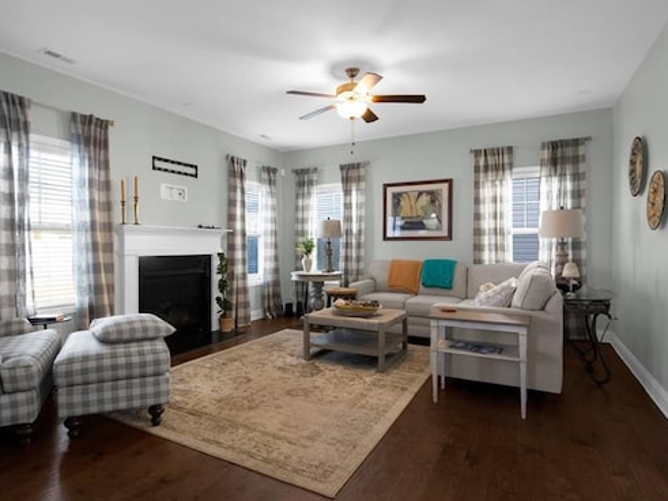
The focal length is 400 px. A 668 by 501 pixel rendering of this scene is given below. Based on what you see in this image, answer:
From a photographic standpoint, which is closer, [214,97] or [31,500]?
[31,500]

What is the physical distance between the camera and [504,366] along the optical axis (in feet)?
10.5

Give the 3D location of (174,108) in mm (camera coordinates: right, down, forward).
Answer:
(-1900, -1690, 4645)

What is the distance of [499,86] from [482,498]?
3802 mm

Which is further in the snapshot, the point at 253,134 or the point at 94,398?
the point at 253,134

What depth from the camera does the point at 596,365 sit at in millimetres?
4108

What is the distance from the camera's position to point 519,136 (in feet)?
17.9

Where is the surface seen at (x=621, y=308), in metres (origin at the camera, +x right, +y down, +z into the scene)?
(3.04, 0.62, 4.61)

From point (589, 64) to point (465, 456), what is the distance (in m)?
3.52

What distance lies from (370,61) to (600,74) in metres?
2.23

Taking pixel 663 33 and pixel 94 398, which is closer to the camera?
pixel 94 398

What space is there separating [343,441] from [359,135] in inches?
183

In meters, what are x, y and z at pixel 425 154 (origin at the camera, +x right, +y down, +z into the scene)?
(1.28, -1.38, 5.95)

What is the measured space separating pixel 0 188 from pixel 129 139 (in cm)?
144

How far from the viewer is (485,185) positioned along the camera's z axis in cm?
554

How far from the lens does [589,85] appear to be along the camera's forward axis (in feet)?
14.1

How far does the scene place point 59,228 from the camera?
3546 millimetres

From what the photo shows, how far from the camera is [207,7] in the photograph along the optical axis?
8.70ft

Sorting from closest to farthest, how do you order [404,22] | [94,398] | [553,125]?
[94,398]
[404,22]
[553,125]

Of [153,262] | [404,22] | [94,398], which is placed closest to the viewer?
[94,398]

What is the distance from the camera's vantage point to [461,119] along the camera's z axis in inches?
213

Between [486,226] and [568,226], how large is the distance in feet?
4.66

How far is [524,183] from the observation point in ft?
17.8
